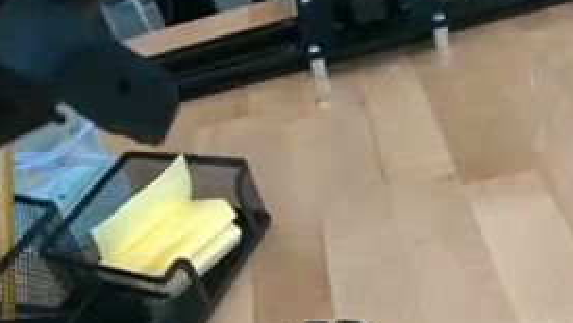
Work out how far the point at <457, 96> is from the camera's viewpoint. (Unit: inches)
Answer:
approx. 20.5 in
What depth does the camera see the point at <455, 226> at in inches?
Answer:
approx. 16.1 in
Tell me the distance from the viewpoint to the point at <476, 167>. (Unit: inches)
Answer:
approx. 17.7 in
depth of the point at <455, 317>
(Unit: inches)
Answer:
approx. 13.9 in
